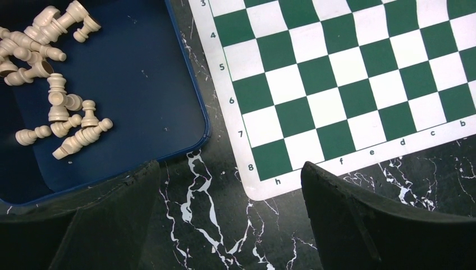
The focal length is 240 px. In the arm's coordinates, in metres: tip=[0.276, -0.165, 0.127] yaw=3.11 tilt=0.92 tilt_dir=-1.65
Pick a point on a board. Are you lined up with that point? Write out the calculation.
Board: pixel (344, 75)
Going straight down, the gripper lands at: (224, 158)
Offset right in the image ≈ 0.132 m
Offset up in the image ≈ 0.091 m
Image right, in the arm's axes = (cos(yaw), sin(yaw)) = (cos(3.11), sin(3.11)) = (-1.000, 0.032)
Image up, in the arm's axes = (-sin(yaw), cos(yaw)) = (-0.032, -1.000)
Move = offset right · image right + offset up · image up = 0.132 · (-1.000, 0.032) + 0.091 · (-0.032, -1.000) = (-0.135, -0.087) m
Goal = tip + move = (0.276, -0.165) + (-0.135, -0.087) = (0.141, -0.252) m
Length of the move = √((-0.135)² + (-0.087)²) = 0.161 m
Lined up (within 0.02 m)? 0.161 ≥ 0.02, so no
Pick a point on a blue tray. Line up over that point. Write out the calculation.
Blue tray: pixel (126, 70)
Going straight down, the gripper lands at: (224, 158)
Offset right in the image ≈ -0.104 m
Offset up in the image ≈ 0.093 m
Image right, in the arm's axes = (cos(yaw), sin(yaw)) = (cos(3.11), sin(3.11)) = (-1.000, 0.032)
Image up, in the arm's axes = (-sin(yaw), cos(yaw)) = (-0.032, -1.000)
Move = offset right · image right + offset up · image up = -0.104 · (-1.000, 0.032) + 0.093 · (-0.032, -1.000) = (0.101, -0.096) m
Goal = tip + move = (0.276, -0.165) + (0.101, -0.096) = (0.377, -0.261) m
Length of the move = √(0.101² + (-0.096)²) = 0.139 m
Lined up before the move (within 0.02 m)? 0.139 ≥ 0.02, so no
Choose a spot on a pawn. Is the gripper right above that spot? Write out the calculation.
Pawn: pixel (27, 136)
Going straight down, the gripper lands at: (224, 158)
Offset right in the image ≈ -0.195 m
Offset up in the image ≈ 0.022 m
Image right, in the arm's axes = (cos(yaw), sin(yaw)) = (cos(3.11), sin(3.11)) = (-1.000, 0.032)
Image up, in the arm's axes = (-sin(yaw), cos(yaw)) = (-0.032, -1.000)
Move = offset right · image right + offset up · image up = -0.195 · (-1.000, 0.032) + 0.022 · (-0.032, -1.000) = (0.194, -0.028) m
Goal = tip + move = (0.276, -0.165) + (0.194, -0.028) = (0.470, -0.193) m
Length of the move = √(0.194² + (-0.028)²) = 0.196 m
Lined up (within 0.02 m)? 0.196 ≥ 0.02, so no
